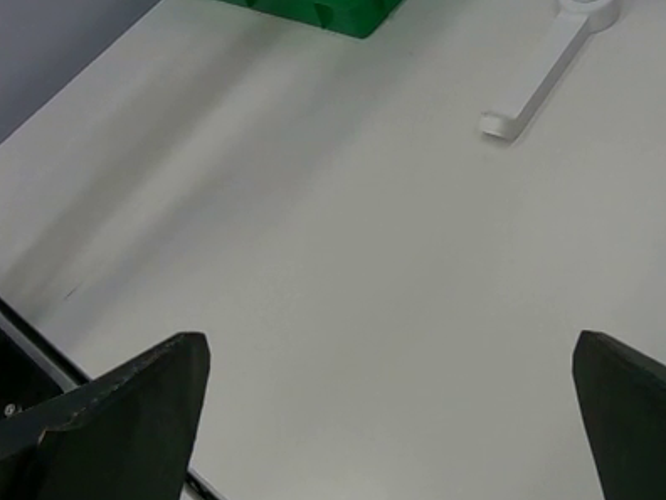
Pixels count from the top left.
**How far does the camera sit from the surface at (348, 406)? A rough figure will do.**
The depth is 47 cm.

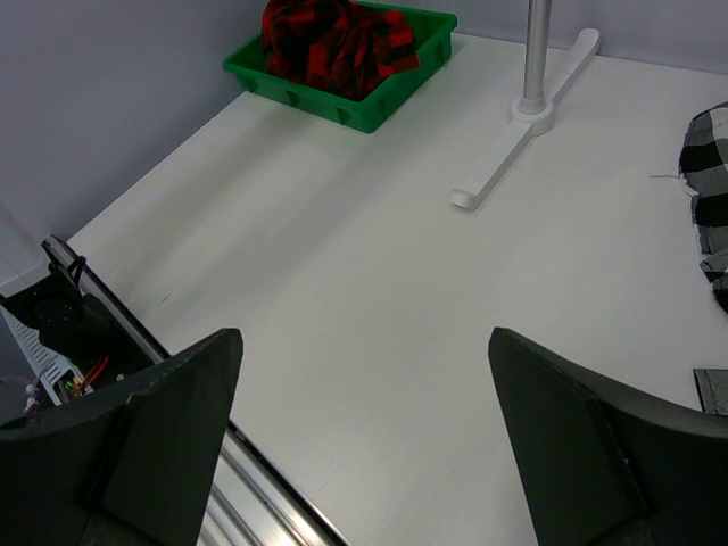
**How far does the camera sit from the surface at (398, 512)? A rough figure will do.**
The depth is 38 cm.

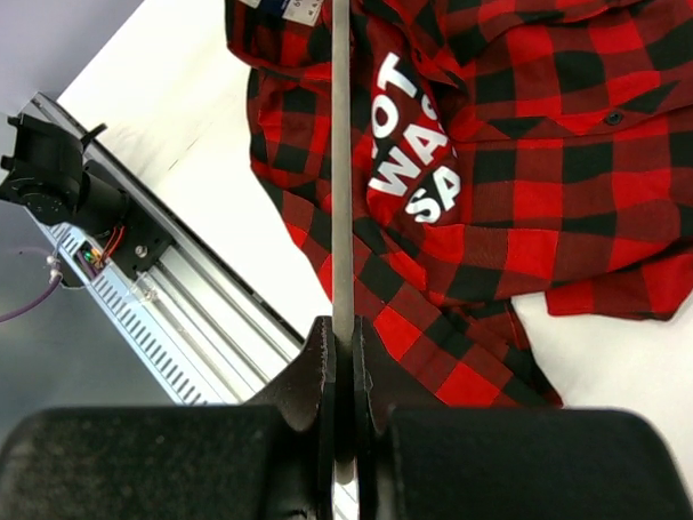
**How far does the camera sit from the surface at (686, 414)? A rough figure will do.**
The depth is 32 cm.

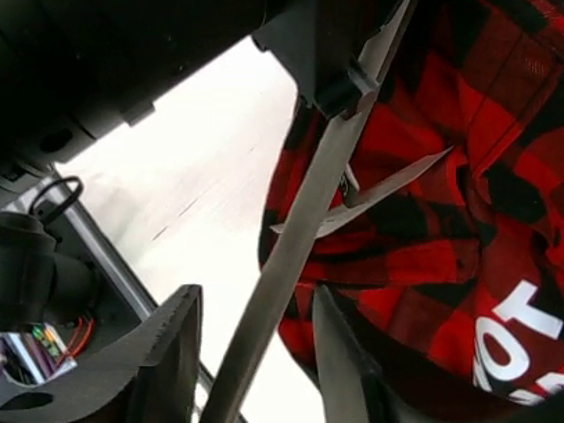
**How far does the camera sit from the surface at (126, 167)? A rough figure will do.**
The depth is 53 cm.

